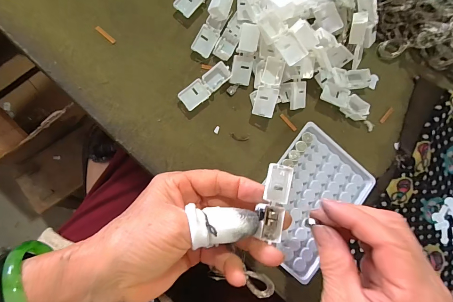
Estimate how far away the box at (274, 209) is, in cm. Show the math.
Endpoints: (279, 164), (264, 241)
Physical span ≈ 5.7 cm
Apparent span = √((279 - 264)² + (241 - 164)²) = 78 px
Focal length ≈ 280 px
Depth = focal length × physical span / apparent span = 280 × 5.7 / 78 = 20.5 cm
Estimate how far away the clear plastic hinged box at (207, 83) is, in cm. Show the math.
Endpoints: (182, 103), (228, 66)
Physical span ≈ 5.7 cm
Apparent span = √((228 - 182)² + (103 - 66)²) = 59 px
Depth = focal length × physical span / apparent span = 280 × 5.7 / 59 = 27.1 cm
